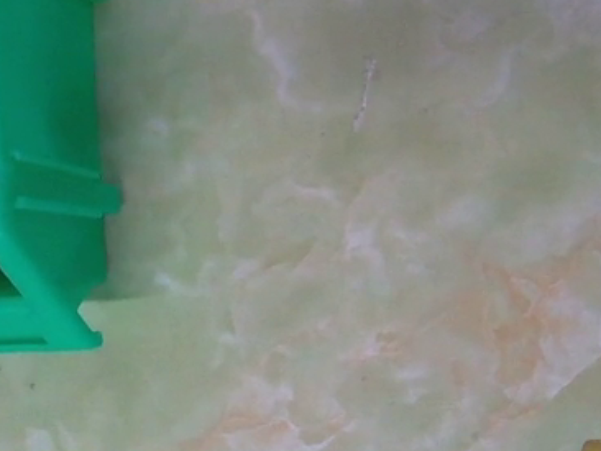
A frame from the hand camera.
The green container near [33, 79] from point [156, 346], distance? 111 mm
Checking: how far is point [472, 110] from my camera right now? 236 mm
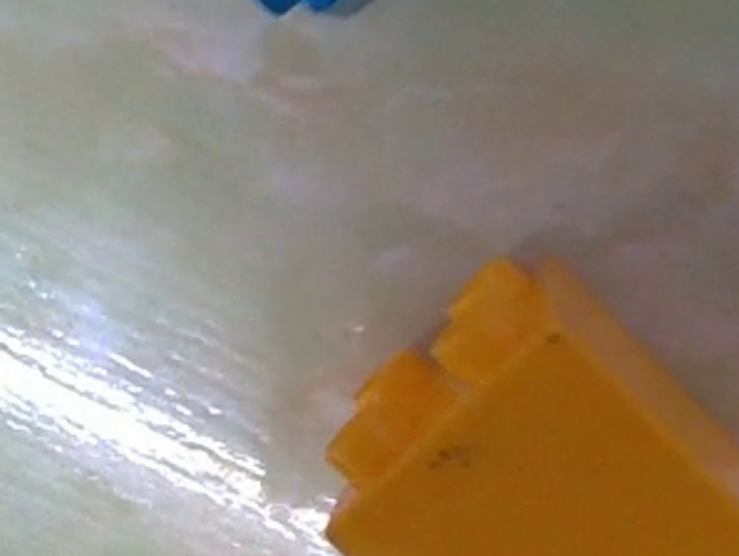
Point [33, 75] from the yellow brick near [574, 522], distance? 81 mm
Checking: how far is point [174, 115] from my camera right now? 120 mm
